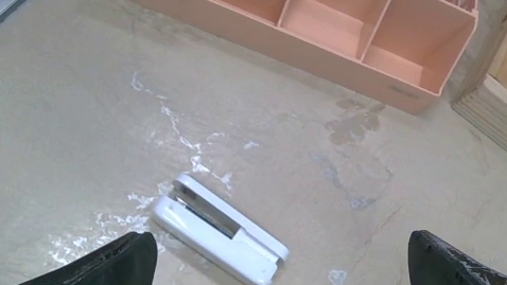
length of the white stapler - 10 centimetres.
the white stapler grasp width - 4 centimetres.
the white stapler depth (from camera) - 33 centimetres.
